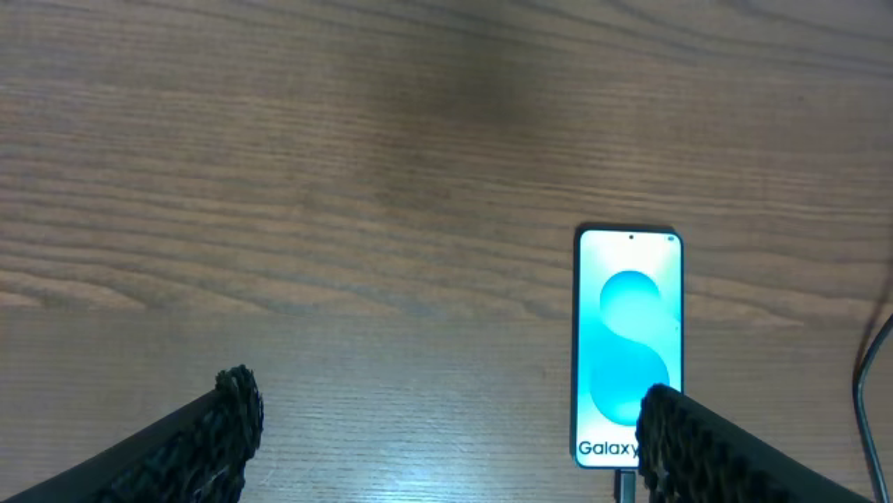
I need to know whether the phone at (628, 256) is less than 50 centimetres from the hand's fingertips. yes
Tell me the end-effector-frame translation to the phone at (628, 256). right 12.1 centimetres, then down 6.5 centimetres, then forward 20.3 centimetres
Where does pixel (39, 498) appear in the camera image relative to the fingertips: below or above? below
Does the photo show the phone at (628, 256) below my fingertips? no
